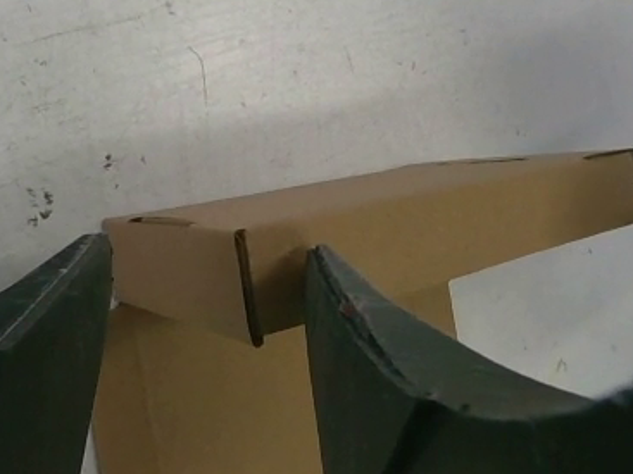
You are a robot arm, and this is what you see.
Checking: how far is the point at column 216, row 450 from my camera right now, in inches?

9.2 in.

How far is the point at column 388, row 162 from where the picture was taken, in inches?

11.1 in.

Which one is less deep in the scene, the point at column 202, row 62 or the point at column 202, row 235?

The point at column 202, row 235.

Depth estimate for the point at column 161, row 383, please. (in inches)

8.7 in.

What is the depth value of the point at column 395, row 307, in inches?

4.2 in.

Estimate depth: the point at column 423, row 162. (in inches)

11.6 in.

